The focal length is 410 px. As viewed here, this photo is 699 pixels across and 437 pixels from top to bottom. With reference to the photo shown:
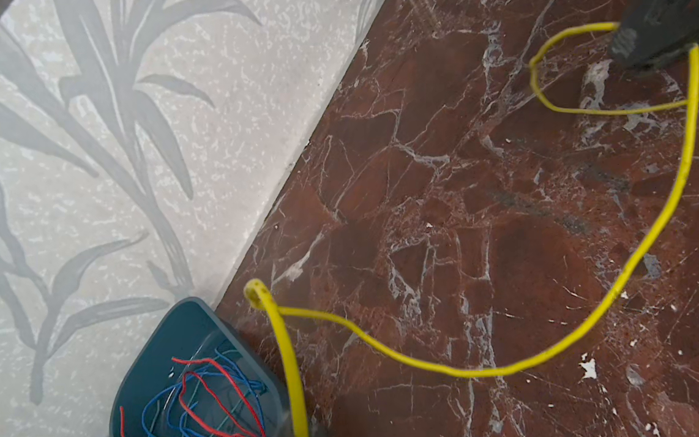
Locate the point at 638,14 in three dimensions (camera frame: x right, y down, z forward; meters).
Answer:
(0.109, -0.073, 0.170)

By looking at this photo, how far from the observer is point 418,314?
1.215 feet

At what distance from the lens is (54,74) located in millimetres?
396

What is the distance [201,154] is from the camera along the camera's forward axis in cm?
52.3

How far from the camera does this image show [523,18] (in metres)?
0.463

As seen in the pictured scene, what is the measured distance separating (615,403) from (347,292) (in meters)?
0.226

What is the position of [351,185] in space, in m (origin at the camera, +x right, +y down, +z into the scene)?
(0.000, -0.037, 0.493)

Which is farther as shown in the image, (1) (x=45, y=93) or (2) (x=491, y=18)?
(2) (x=491, y=18)

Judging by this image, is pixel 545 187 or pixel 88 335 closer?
pixel 545 187

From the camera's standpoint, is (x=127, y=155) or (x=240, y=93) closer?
(x=127, y=155)

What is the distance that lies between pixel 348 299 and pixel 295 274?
3.38 inches

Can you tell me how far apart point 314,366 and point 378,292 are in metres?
0.093

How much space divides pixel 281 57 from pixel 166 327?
1.223 feet

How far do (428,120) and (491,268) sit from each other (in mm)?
185

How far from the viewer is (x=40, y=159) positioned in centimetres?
40.0

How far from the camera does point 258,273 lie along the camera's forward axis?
0.514 metres

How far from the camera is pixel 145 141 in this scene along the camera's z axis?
0.472m

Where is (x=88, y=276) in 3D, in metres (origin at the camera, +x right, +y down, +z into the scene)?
(-0.306, 0.063, 0.453)

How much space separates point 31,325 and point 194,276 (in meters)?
0.190

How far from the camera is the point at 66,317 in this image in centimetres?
44.4

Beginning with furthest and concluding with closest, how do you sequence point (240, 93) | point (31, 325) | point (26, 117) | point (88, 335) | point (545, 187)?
point (240, 93) → point (88, 335) → point (31, 325) → point (26, 117) → point (545, 187)

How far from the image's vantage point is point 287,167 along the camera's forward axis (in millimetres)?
601

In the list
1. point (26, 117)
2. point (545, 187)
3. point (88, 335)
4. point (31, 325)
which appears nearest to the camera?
point (545, 187)
